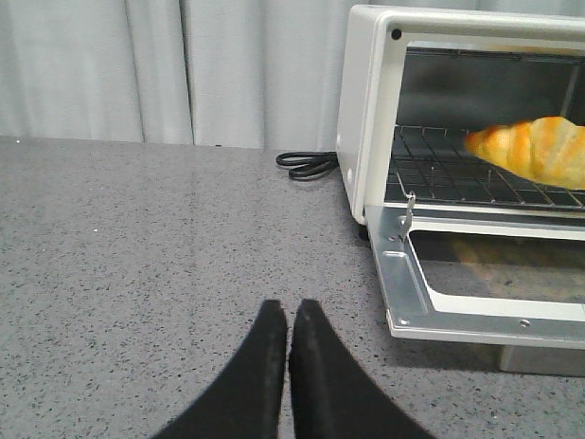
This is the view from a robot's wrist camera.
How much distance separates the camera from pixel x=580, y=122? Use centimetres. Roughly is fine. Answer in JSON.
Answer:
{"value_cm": 57}
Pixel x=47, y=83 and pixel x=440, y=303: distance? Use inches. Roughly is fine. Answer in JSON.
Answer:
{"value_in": 24}
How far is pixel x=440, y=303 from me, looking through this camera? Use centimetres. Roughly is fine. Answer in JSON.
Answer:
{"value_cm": 31}
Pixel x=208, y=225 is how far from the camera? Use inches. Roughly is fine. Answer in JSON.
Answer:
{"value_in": 18}
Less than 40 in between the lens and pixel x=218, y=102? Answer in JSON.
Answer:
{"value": true}
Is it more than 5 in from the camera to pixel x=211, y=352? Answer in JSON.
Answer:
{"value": true}
